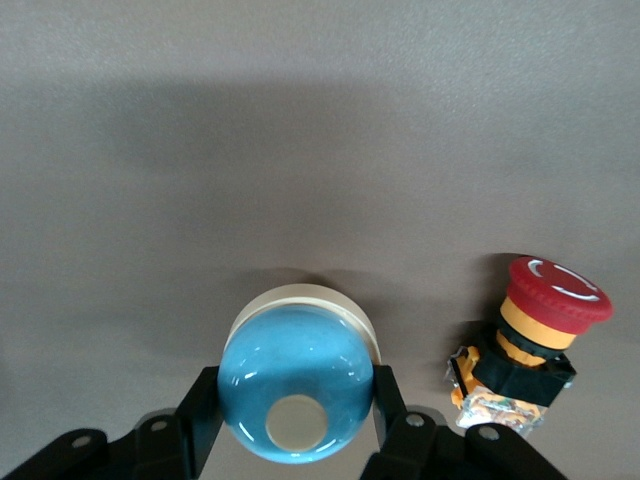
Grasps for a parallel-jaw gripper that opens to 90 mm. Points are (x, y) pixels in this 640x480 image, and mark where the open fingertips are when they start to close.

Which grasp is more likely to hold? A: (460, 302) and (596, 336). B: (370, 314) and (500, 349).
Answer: A

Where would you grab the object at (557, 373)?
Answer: [[450, 325], [573, 359]]

